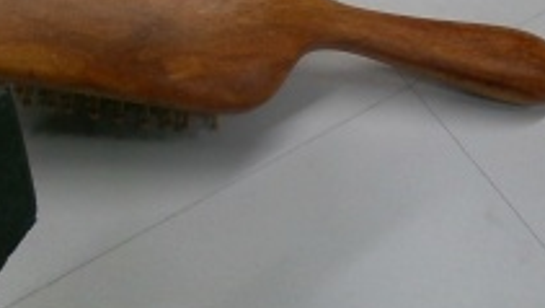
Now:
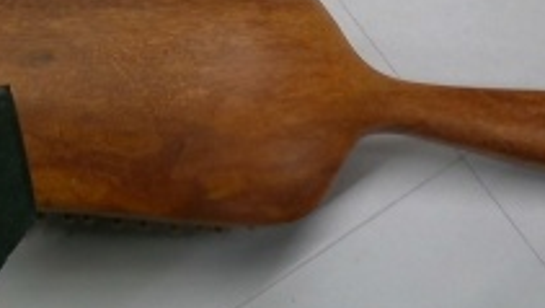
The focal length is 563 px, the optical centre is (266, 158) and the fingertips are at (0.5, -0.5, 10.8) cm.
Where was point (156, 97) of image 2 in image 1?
out of view
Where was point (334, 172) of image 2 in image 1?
[285, 71]
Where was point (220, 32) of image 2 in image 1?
out of view
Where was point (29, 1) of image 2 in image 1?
out of view
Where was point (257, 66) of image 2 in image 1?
out of view
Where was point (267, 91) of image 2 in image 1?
out of view
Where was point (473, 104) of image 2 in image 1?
[412, 27]
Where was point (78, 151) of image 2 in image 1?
[59, 31]
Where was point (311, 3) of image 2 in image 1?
out of view
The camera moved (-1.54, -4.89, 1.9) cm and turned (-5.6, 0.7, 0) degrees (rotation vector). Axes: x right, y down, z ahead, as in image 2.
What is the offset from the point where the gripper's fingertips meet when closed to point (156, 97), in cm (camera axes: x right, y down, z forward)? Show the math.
Same point in image 1: out of view, so can't triangulate
Depth by eye ≈ 14.0 cm
Right of the camera = (x - centre x) × depth / focal length = (156 - 266) × 14.0 / 563 = -2.7 cm
Down from the camera = (y - centre y) × depth / focal length = (97 - 158) × 14.0 / 563 = -1.5 cm
From the fingertips = (right, down, depth) - fingertips = (-2.7, -1.5, 14.0) - (0.5, -0.5, 10.8) = (-3.2, -1.0, 3.2) cm
Between the fingers? no
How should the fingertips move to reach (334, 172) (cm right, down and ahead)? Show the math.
Same point in image 1: (285, 71)
Lens distortion: small
With the camera's turn undone = (285, 71) rotated by (5.6, -0.7, 0) degrees = (278, 14)
Parallax in y = 14 - 172 = -158 px
Pixels from centre = 14 - 158 = -144 px
Depth = (focal length × move down - pixels from centre × move ahead) / parallax = (563 × (-4.89) - (-144) × 1.9) / (-158) = (-2753.07 - (-273.6)) / (-158) = -2479.47 / (-158) = 15.7 cm
Right of the camera = (x - centre x) × depth / focal length = (334 - 266) × 15.7 / 563 = 1.9 cm
Down from the camera = (y - centre y) × depth / focal length = (172 - 158) × 15.7 / 563 = 0.4 cm
From the fingertips = (right, down, depth) - fingertips = (1.9, 0.4, 15.7) - (0.5, -0.5, 10.8) = (1.4, 0.9, 4.9) cm
Between the fingers? no
